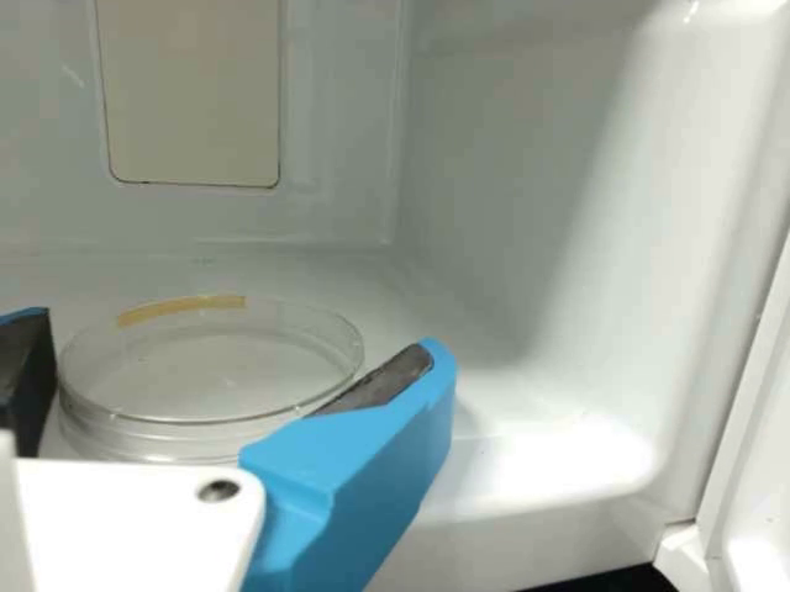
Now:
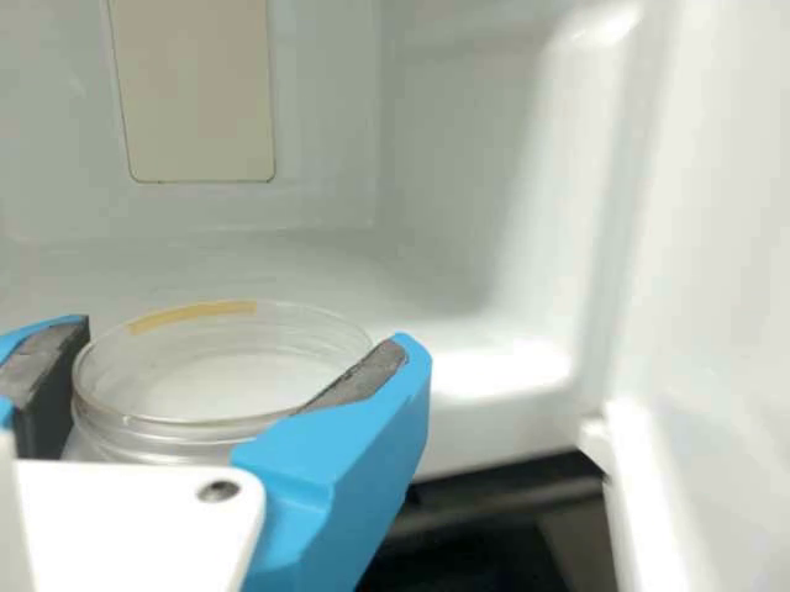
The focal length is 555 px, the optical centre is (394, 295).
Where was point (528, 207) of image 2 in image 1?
[599, 236]
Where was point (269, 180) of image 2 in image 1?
[272, 186]
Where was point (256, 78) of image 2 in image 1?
[262, 68]
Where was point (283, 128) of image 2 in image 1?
[290, 128]
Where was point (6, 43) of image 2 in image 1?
out of view
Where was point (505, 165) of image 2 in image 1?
[565, 181]
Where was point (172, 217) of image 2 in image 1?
[157, 223]
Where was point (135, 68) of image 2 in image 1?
[122, 49]
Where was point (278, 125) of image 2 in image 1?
[285, 124]
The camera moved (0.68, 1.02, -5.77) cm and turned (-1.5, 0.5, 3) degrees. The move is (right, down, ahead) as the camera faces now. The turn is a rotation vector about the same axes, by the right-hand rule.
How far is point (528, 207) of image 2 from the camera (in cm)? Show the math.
Same point in image 1: (599, 236)
Lens distortion: small
Corrected for the turn = (599, 236) rotated by (1.5, -0.5, -3) degrees = (590, 211)
Shift in x = 590 - 528 = 62 px
Pixels from centre = 590 - 394 = 196 px
Depth = (focal length * move right - pixels from centre * move ahead) / shift = (555 * 0.68 - 196 * (-5.77)) / 62 = (377.4 - (-1130.92)) / 62 = 1508.32 / 62 = 24.3 cm
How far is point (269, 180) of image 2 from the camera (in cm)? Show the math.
Same point in image 1: (272, 186)
Lens distortion: small
Corrected for the turn = (272, 186) rotated by (1.5, -0.5, -3) degrees = (260, 177)
Shift in x = 260 - 269 = -9 px, too small to triangulate
Depth by eye ≈ 42.1 cm
